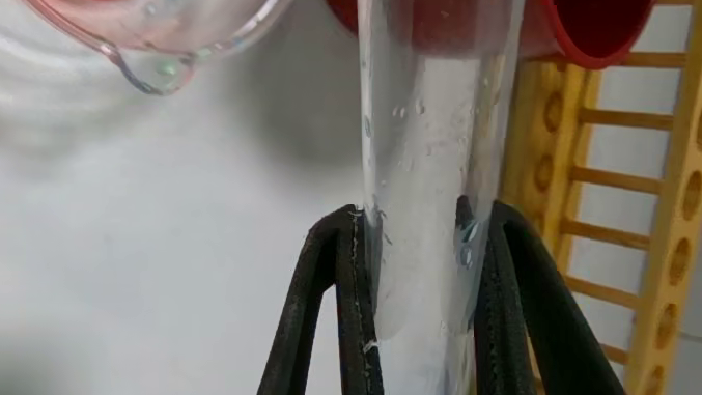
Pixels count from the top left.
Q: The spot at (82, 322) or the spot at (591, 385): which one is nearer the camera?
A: spot at (591, 385)
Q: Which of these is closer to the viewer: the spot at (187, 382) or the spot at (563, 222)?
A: spot at (187, 382)
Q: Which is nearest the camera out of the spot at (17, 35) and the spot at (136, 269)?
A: spot at (17, 35)
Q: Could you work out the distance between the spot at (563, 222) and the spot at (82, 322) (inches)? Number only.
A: 10.1
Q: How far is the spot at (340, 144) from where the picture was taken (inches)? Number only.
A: 10.0
